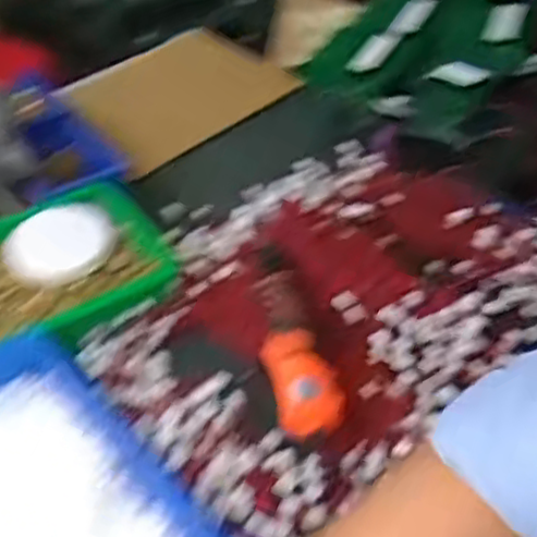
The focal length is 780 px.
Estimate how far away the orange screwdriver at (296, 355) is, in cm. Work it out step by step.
Opposite edges: (263, 247), (319, 436)
Actual span across the line of sight ≈ 18.5 cm
Span in the image = √((319 - 263)² + (436 - 247)²) = 197 px
Distance from the camera = focal length × actual span / span in the image = 780 × 18.5 / 197 = 73.2 cm
